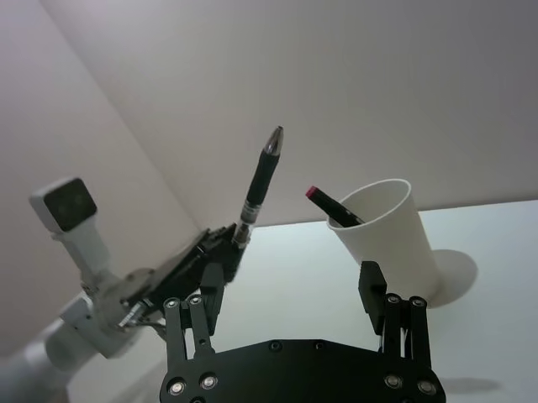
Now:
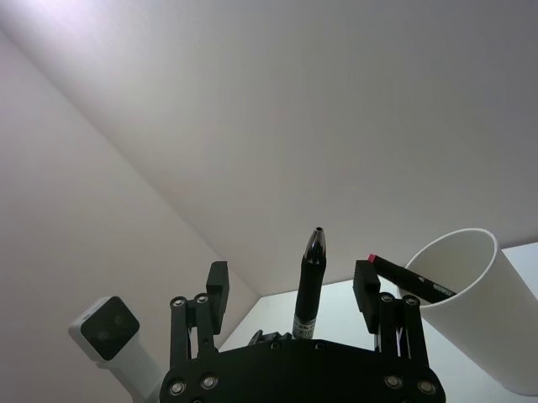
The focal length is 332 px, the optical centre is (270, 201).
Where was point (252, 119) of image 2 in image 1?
[230, 49]
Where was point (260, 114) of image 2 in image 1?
[238, 46]
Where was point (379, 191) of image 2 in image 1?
[332, 143]
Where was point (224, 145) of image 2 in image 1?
[195, 70]
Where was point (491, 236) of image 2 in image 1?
[408, 184]
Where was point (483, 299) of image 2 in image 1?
[389, 228]
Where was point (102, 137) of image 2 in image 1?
[61, 32]
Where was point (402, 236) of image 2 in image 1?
[342, 188]
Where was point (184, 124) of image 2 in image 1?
[158, 39]
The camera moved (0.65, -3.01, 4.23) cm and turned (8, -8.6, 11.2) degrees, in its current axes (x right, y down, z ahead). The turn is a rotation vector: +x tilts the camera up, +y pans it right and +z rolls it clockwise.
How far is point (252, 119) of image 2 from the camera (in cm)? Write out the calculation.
In image 1: (230, 49)
Lens distortion: small
Without the rotation = (230, 49) rotated by (-8, 8.6, -11.2) degrees = (258, 108)
Disparity in y = 108 - 119 = -11 px
Pixels from centre = 108 - 201 = -93 px
Depth = (focal length * move down - pixels from centre * move ahead) / disparity = (332 * (-3.01) - (-93) * 4.23) / (-11) = (-999.32 - (-393.39)) / (-11) = -605.93 / (-11) = 55.1 cm
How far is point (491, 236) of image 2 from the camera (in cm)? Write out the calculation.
In image 1: (408, 184)
Lens distortion: small
Without the rotation = (408, 184) rotated by (-8, 8.6, -11.2) degrees = (468, 197)
Disparity in y = 197 - 236 = -39 px
Pixels from centre = 197 - 201 = -4 px
Depth = (focal length * move down - pixels from centre * move ahead) / disparity = (332 * (-3.01) - (-4) * 4.23) / (-39) = (-999.32 - (-16.92)) / (-39) = -982.4 / (-39) = 25.2 cm
